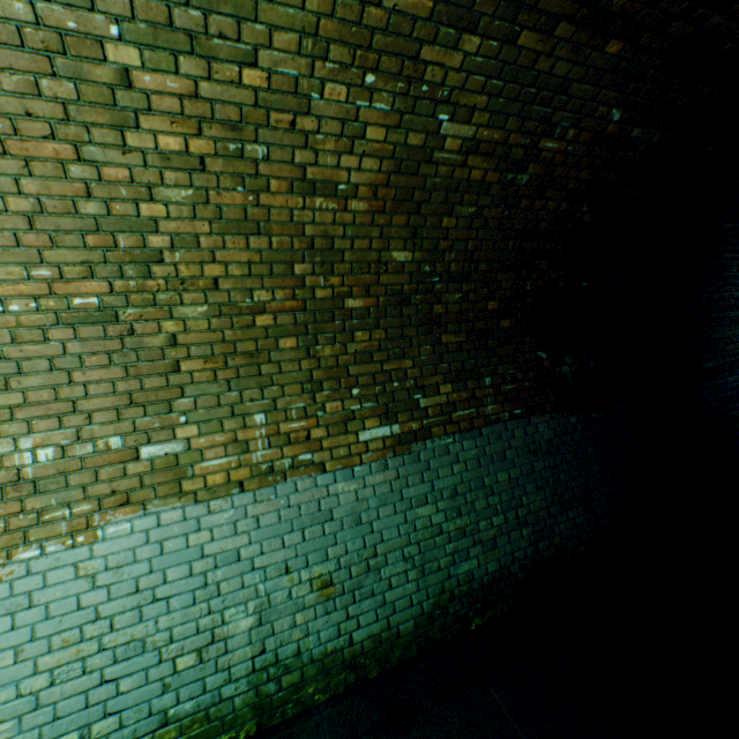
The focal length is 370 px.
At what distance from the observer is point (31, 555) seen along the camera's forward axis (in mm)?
2225

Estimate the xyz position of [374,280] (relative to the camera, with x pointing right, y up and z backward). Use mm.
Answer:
(43, 743, -3066)

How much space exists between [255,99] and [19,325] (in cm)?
194

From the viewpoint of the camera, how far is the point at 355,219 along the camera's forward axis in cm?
279

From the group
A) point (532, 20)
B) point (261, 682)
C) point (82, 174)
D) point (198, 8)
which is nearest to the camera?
point (198, 8)

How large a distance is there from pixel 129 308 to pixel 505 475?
3421 millimetres

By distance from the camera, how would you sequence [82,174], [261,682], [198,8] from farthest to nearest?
[261,682]
[82,174]
[198,8]

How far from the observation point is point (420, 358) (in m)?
3.37

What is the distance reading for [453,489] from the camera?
11.0ft

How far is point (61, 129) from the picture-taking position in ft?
6.31

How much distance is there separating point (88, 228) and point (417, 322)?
2425mm

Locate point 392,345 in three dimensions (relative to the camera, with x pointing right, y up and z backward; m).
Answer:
(0.20, 0.21, -3.25)

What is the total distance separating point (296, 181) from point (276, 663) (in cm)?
334

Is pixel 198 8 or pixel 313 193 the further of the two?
pixel 313 193

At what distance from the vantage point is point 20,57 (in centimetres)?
170

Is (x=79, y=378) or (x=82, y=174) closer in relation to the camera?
(x=82, y=174)

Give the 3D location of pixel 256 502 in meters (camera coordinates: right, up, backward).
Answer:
(-0.83, -0.98, -2.73)

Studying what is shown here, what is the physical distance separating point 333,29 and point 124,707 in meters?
4.13

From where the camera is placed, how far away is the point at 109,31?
174 centimetres

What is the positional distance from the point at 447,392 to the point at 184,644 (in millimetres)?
2726

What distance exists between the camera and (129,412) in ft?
8.17

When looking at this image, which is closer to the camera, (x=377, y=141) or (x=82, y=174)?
(x=82, y=174)

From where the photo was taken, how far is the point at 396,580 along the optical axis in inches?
119
